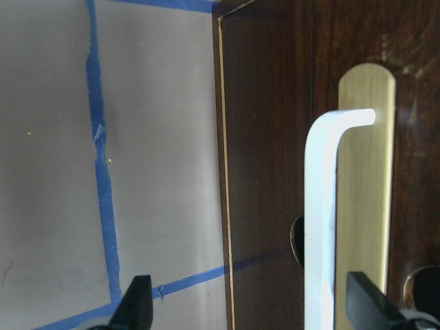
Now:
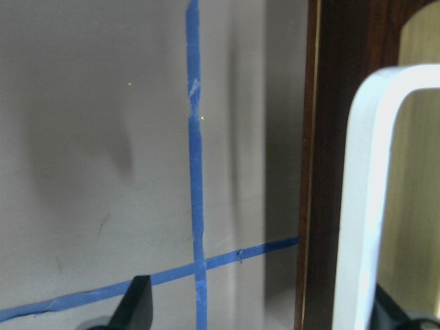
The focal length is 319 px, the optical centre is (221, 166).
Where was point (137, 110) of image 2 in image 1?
[38, 157]
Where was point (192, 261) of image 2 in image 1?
[109, 302]
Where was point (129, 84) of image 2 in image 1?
[28, 133]
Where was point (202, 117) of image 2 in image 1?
[109, 160]
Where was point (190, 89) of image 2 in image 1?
[94, 133]
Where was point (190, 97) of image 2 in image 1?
[95, 141]
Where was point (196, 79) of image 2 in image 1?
[100, 124]
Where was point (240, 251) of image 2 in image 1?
[161, 287]
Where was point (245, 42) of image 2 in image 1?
[150, 86]
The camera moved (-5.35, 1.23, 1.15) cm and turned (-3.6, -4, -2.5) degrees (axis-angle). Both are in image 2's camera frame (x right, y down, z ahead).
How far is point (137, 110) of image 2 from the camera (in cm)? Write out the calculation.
In image 1: (38, 157)
Lens distortion: small
Without the rotation = (38, 157) rotated by (3.6, 4, 2.5) degrees = (67, 130)
Parallax in x = 67 - 137 = -70 px
Pixels from centre = 67 - 221 = -154 px
Depth = (focal length · move right - pixels from centre · move ahead) / parallax = (319 · (-5.35) - (-154) · 1.15) / (-70) = (-1706.65 - (-177.1)) / (-70) = -1529.55 / (-70) = 21.9 cm
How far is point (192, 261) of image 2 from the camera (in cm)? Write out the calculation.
In image 1: (109, 302)
Lens distortion: small
Without the rotation = (109, 302) rotated by (3.6, 4, 2.5) degrees = (131, 272)
Parallax in x = 131 - 192 = -61 px
Pixels from centre = 131 - 221 = -90 px
Depth = (focal length · move right - pixels from centre · move ahead) / parallax = (319 · (-5.35) - (-90) · 1.15) / (-61) = (-1706.65 - (-103.5)) / (-61) = -1603.15 / (-61) = 26.3 cm
